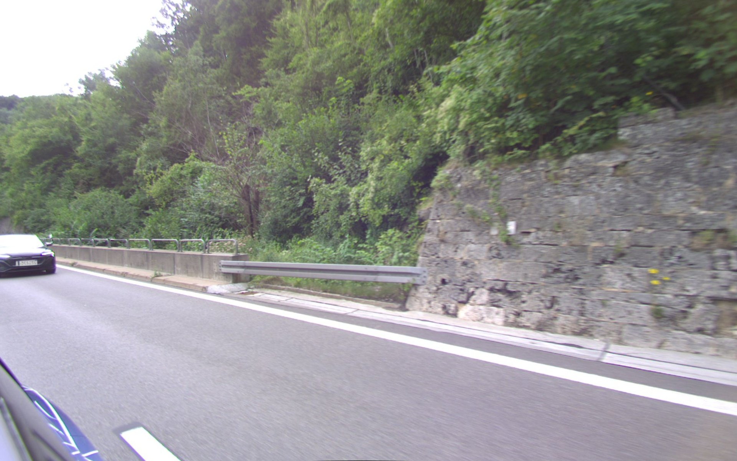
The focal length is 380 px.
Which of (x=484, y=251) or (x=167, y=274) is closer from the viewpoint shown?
(x=484, y=251)

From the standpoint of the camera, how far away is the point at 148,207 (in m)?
37.4

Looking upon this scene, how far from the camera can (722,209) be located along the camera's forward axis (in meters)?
4.56

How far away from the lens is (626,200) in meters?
5.20

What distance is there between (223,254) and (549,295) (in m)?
10.2

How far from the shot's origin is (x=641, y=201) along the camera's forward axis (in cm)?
508

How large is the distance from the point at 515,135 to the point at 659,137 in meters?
2.06

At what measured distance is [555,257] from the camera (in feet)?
18.3

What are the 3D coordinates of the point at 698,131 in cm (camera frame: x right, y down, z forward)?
(426, -121, 486)

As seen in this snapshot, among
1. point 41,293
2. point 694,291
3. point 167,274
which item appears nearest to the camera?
point 694,291

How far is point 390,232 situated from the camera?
10699 millimetres

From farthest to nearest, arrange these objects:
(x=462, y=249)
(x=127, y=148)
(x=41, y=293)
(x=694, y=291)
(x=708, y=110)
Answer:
(x=127, y=148) > (x=41, y=293) > (x=462, y=249) > (x=708, y=110) > (x=694, y=291)

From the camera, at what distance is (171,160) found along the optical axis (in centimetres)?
3873

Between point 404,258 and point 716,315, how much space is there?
16.3 feet

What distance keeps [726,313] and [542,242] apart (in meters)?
2.13

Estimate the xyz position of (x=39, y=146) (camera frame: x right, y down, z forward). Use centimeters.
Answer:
(-3970, -986, 4698)

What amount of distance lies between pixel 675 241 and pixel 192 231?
67.8 ft

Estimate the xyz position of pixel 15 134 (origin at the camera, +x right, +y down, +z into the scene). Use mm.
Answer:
(-47100, -12457, 52009)

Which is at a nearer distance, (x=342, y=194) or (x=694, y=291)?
(x=694, y=291)

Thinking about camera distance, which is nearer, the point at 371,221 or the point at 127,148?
the point at 371,221

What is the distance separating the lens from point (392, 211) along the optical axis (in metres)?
10.3

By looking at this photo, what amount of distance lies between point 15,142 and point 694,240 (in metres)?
70.7

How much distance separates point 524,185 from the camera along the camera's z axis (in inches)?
243
